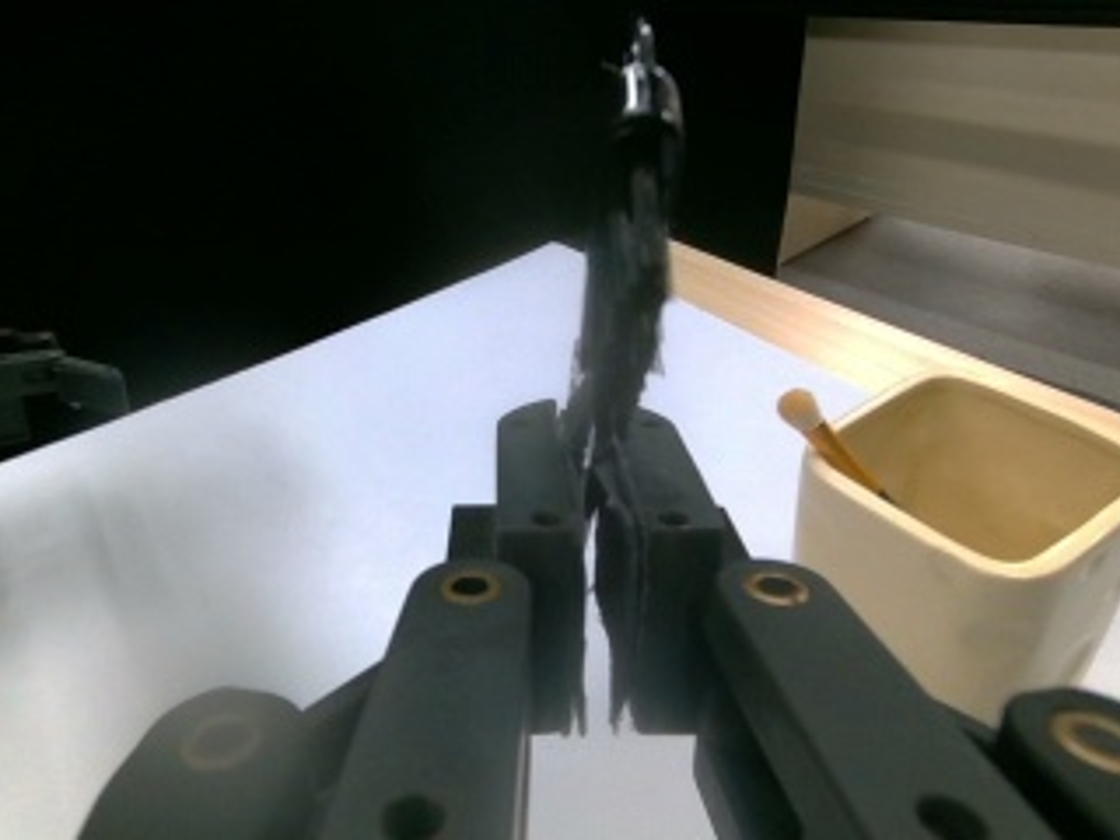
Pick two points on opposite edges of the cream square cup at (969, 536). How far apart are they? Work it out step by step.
True span ≈ 10.3 cm
Edges: (807, 456), (1114, 609)
Span in pixels = √((1114 − 807)² + (609 − 456)²) = 343 px
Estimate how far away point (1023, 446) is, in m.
0.263
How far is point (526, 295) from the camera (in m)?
0.614
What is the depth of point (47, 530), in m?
0.467
